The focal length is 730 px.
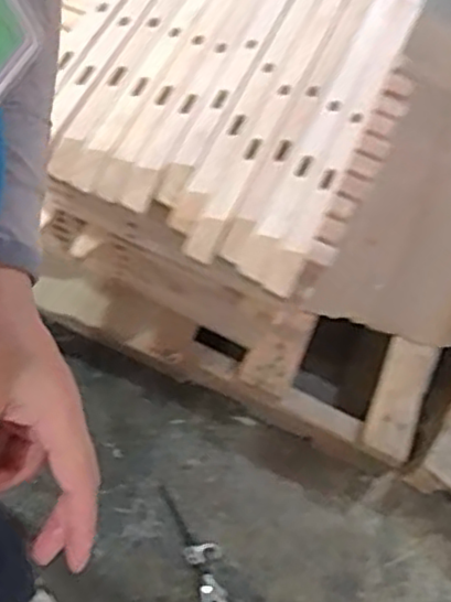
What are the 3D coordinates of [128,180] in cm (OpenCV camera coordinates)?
(-12.5, -15.4, 91.3)

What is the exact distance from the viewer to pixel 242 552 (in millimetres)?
1251

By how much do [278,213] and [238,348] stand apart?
0.435 metres

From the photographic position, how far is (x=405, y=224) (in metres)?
1.488

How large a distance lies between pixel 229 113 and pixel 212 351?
458 millimetres

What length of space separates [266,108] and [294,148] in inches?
2.88

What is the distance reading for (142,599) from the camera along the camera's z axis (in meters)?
1.206

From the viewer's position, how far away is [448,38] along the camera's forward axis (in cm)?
168.6

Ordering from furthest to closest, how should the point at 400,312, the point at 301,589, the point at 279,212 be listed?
the point at 400,312 → the point at 301,589 → the point at 279,212

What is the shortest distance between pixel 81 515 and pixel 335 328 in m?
1.188

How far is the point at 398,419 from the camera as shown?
1298 mm

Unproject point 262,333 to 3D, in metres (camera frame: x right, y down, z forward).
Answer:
(0.061, 0.056, 1.293)

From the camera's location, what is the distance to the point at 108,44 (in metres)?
0.992

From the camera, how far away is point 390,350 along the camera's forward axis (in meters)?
1.332

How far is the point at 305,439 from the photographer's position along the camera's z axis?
4.466ft

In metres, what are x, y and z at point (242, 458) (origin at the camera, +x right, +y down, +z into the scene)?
(0.025, 0.282, 1.328)

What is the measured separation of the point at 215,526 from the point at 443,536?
1.329 ft

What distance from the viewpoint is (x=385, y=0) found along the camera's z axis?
113.5 cm

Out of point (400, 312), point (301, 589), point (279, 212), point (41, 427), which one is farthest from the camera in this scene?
point (400, 312)

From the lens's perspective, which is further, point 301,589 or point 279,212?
point 301,589

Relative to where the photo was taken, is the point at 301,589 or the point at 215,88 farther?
the point at 301,589

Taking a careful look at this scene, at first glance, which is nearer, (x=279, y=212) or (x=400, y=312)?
(x=279, y=212)

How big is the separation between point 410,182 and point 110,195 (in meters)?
0.812
